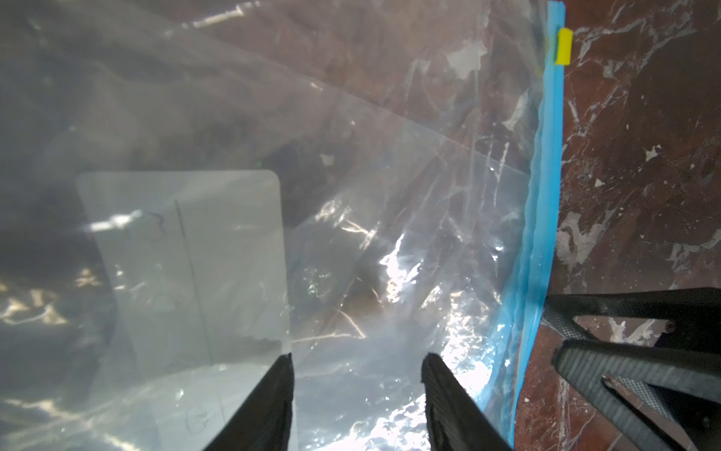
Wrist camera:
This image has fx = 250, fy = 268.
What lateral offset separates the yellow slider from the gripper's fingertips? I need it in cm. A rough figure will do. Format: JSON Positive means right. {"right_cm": 10}
